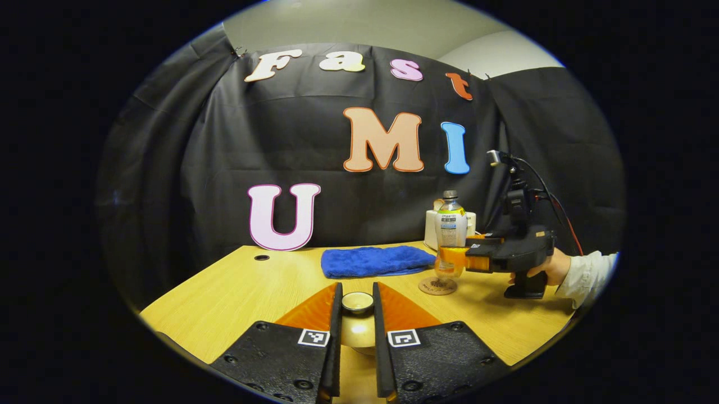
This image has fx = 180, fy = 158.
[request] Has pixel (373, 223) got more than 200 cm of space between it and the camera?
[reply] No.
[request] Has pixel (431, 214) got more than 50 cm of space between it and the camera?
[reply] Yes.
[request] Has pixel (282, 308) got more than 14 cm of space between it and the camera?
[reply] Yes.
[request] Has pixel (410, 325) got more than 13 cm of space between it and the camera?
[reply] No.
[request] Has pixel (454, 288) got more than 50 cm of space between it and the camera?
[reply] No.
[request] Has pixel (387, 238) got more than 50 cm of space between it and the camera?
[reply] Yes.
